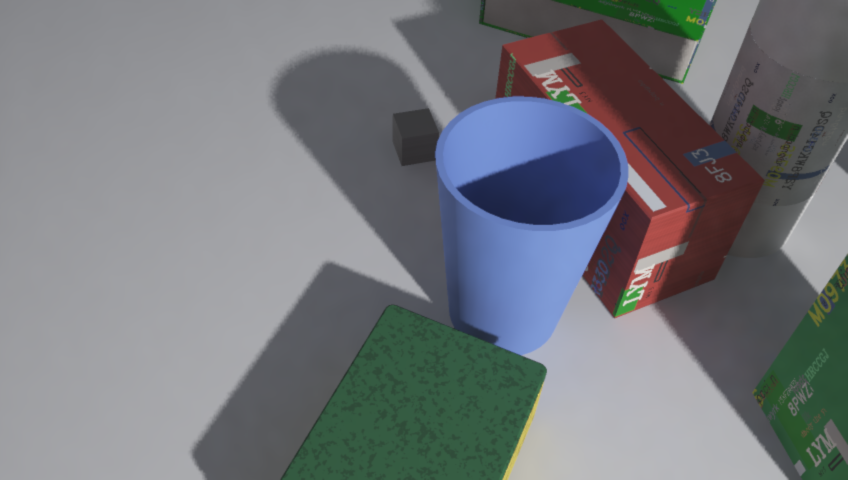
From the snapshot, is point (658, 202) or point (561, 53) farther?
point (561, 53)

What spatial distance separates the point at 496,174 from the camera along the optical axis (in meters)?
0.363

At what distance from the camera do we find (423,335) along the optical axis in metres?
0.335

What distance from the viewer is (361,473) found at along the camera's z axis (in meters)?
0.294

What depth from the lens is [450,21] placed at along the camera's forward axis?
0.549m

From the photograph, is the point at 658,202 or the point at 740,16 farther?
the point at 740,16

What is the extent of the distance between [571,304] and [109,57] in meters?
0.330

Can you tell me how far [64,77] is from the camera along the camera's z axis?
1.625ft

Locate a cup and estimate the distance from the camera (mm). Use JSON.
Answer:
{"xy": [525, 185], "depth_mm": 368}

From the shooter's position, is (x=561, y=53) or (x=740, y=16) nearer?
(x=561, y=53)

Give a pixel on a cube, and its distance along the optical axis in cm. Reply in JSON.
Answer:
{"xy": [415, 136], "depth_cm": 44.1}

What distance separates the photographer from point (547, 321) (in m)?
0.355

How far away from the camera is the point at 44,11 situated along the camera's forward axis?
53.9 cm

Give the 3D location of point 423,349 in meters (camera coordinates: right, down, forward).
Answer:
(0.000, 0.045, 0.330)

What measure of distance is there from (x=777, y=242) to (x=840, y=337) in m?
0.121

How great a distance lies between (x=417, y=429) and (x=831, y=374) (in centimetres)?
16.1

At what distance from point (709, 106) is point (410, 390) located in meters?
0.295

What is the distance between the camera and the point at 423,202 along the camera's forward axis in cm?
43.8

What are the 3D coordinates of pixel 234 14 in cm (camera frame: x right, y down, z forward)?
(-12.9, -15.3, 54.5)
